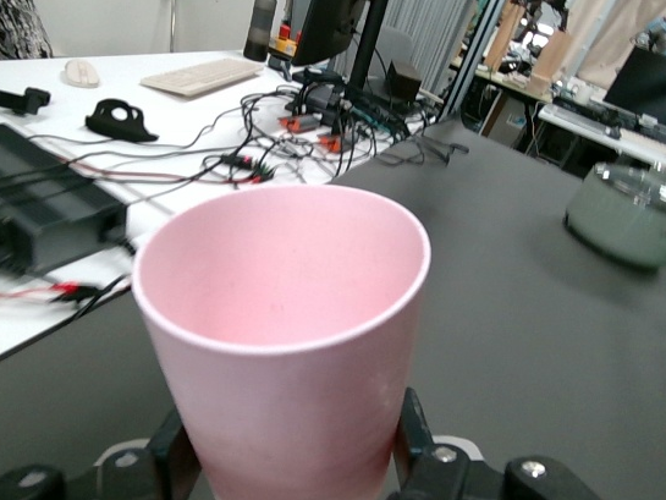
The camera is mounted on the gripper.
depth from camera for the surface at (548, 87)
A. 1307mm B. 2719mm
B

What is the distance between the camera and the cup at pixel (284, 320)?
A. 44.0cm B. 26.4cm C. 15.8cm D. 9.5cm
C

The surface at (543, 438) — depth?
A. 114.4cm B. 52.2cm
B

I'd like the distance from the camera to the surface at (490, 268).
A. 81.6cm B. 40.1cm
A

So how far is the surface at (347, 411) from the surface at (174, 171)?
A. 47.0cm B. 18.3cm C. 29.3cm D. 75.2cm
D

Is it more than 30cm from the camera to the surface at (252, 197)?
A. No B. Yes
A

